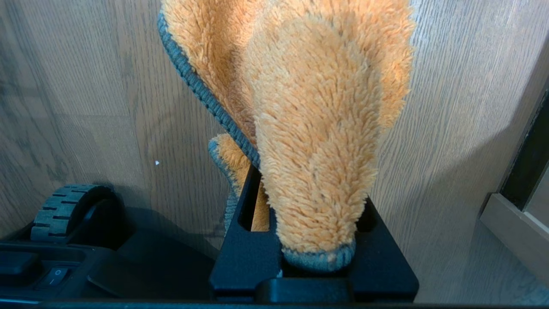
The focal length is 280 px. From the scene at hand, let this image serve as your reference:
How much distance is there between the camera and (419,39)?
14.39 inches

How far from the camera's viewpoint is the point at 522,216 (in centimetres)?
43.6

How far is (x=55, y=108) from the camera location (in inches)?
17.52

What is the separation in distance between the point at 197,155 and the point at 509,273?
65.8cm

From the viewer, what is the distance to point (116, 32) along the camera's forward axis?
388 millimetres

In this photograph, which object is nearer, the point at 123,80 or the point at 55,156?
the point at 123,80

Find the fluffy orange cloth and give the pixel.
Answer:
(318, 107)

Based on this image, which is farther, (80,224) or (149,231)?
(149,231)

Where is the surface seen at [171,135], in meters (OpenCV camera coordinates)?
(-0.167, -0.033, 0.454)

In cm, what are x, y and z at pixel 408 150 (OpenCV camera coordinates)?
(21.5, -0.8, 44.1)

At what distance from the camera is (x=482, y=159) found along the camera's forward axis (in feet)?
1.472

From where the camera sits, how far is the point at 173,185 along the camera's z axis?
49.7cm

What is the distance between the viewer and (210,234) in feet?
1.777

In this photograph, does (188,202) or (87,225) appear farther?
(188,202)

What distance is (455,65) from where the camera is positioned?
1.244ft

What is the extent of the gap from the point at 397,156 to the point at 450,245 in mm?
237

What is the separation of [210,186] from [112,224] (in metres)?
0.188

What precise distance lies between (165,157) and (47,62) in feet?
0.712
